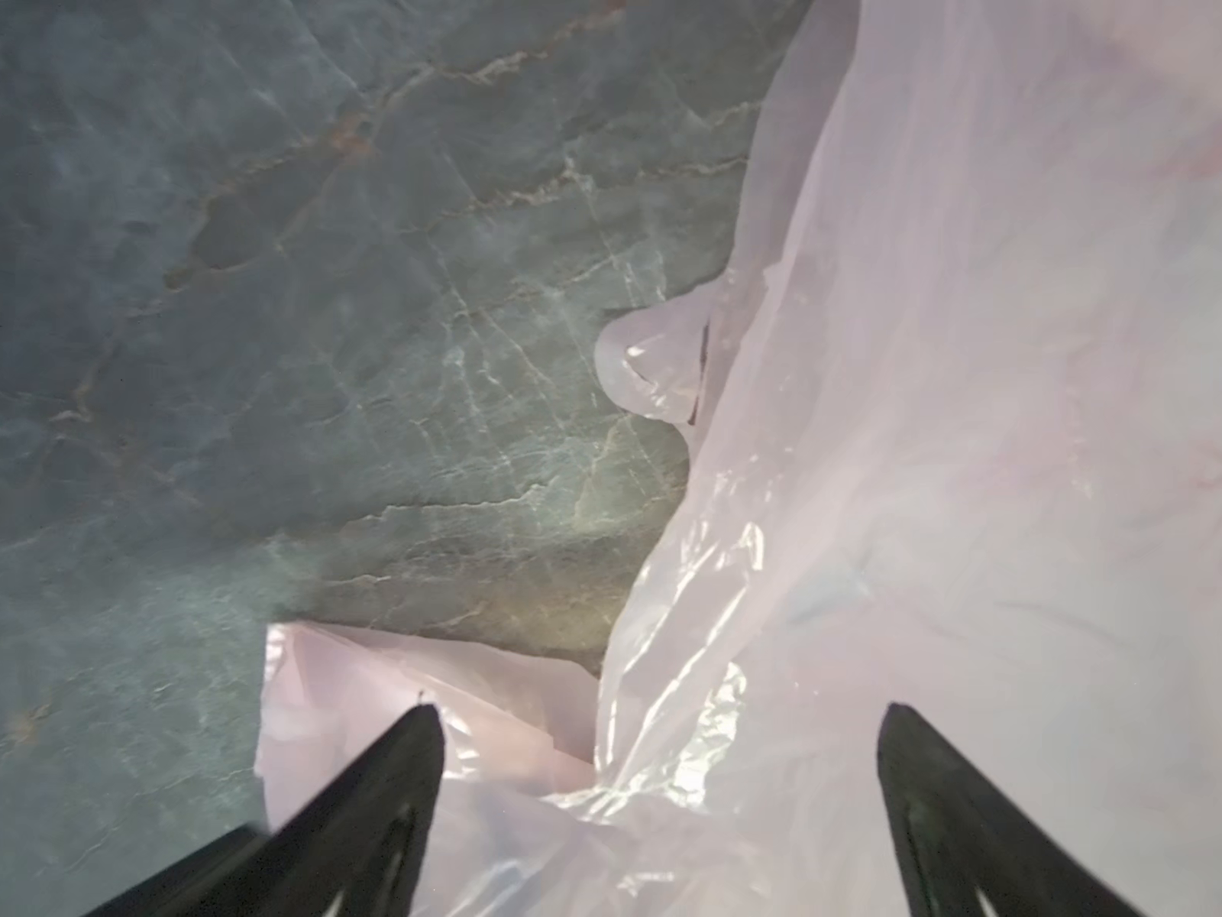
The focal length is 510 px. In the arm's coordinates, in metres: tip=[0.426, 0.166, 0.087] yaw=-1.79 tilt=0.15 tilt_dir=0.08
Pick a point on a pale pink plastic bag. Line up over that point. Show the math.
Pale pink plastic bag: at (1029, 415)
Where the gripper would land: (665, 543)
Offset right in the picture ≈ 0.102 m
Offset up in the picture ≈ 0.041 m
Picture right, in the arm's axes = (cos(yaw), sin(yaw)) = (cos(-1.79), sin(-1.79)) = (-0.217, -0.976)
Picture up, in the arm's axes = (-sin(yaw), cos(yaw)) = (0.976, -0.217)
Move = offset right × picture right + offset up × picture up = 0.102 × (-0.217, -0.976) + 0.041 × (0.976, -0.217) = (0.018, -0.108) m
New position = tip + move = (0.426, 0.166) + (0.018, -0.108) = (0.444, 0.058) m
Length of the move = √(0.018² + (-0.108)²) = 0.109 m
Already lined up (within 0.02 m)? 0.109 ≥ 0.02, so no
